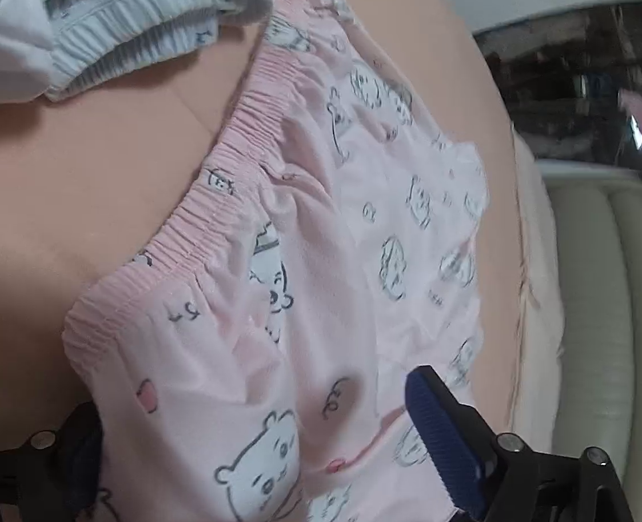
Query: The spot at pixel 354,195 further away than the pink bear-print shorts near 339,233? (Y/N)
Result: Y
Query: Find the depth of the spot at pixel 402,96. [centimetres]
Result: 26.1
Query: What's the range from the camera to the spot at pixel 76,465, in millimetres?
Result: 56
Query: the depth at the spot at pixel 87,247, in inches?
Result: 3.4
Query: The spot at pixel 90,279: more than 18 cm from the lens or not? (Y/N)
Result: N
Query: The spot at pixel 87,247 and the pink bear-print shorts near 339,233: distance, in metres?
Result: 0.099
